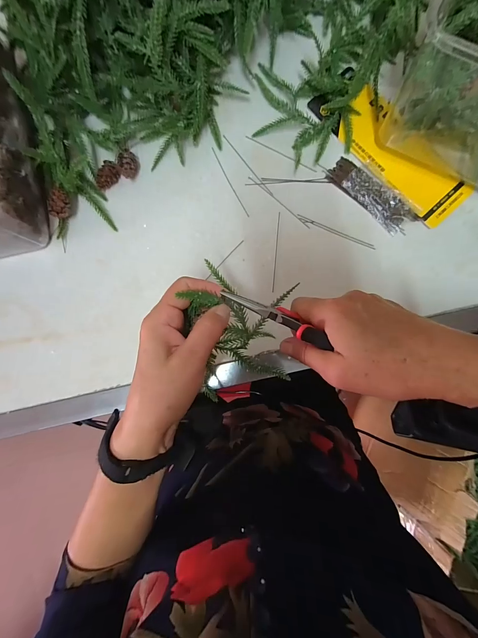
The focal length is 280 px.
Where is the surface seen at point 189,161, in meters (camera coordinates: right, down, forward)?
(-0.063, -0.199, 0.355)

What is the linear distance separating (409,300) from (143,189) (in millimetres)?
358

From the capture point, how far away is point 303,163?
0.354 meters

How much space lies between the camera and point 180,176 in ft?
1.162

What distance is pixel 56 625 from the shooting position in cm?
22.7

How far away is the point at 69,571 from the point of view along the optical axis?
0.806 ft

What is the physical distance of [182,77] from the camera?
0.308 m

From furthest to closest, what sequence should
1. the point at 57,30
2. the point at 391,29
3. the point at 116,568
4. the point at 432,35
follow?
the point at 391,29 → the point at 57,30 → the point at 116,568 → the point at 432,35

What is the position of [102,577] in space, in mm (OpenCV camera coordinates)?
(-122, 230, 249)

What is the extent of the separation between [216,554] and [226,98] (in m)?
0.484

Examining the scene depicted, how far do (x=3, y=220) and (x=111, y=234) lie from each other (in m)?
0.104

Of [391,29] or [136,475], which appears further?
[391,29]

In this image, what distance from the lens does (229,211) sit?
35.0 centimetres

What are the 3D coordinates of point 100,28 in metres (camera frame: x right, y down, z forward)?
(-0.145, -0.304, 0.293)

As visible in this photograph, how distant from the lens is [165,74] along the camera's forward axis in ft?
0.975

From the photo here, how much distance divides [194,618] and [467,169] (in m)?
0.516

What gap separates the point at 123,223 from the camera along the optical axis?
35.3 cm

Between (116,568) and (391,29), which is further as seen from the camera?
(391,29)

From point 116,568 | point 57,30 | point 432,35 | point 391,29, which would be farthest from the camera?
point 391,29

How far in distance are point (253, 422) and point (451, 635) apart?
250mm

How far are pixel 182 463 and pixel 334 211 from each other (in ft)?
1.072

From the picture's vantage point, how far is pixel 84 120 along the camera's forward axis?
1.169 feet

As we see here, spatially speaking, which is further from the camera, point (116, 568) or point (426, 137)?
point (426, 137)
